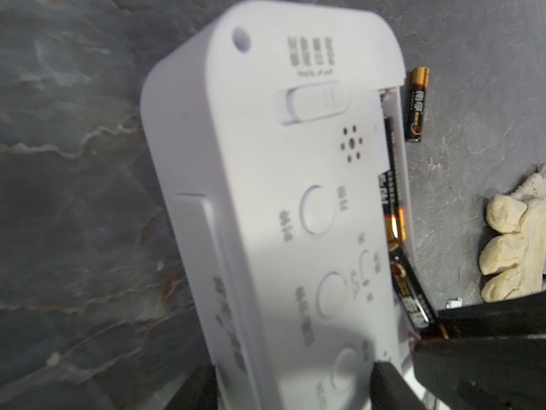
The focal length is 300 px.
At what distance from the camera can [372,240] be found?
0.089m

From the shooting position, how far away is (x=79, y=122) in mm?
84

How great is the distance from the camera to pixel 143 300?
0.314 feet

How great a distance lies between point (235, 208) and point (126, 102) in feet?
0.175

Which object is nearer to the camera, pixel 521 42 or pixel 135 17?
pixel 135 17

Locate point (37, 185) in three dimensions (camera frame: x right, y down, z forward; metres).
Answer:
(-0.059, -0.004, 0.079)

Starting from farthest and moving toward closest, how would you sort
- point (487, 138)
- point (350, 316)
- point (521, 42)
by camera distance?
point (521, 42) → point (487, 138) → point (350, 316)

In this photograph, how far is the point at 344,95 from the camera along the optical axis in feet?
0.257

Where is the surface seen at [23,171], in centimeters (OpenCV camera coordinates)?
(-6.1, -0.8, 7.7)

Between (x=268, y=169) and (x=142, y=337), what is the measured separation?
0.068 m

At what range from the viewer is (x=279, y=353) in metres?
0.071

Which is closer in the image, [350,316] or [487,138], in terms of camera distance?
[350,316]

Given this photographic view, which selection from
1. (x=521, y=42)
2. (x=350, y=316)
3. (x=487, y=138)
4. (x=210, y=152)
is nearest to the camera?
(x=210, y=152)

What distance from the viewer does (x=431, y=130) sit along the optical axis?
21.1cm

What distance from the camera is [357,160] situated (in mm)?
83

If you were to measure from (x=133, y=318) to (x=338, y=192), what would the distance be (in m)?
0.072

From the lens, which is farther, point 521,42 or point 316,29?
point 521,42

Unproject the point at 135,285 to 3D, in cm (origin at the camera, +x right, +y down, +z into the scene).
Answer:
(-4.2, 2.3, 9.4)

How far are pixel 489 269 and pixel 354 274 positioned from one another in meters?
0.275

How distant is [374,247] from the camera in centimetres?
9.0

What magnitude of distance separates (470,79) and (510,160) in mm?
148

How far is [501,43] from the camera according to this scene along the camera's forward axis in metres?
0.301

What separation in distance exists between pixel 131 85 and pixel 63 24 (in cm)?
1.9
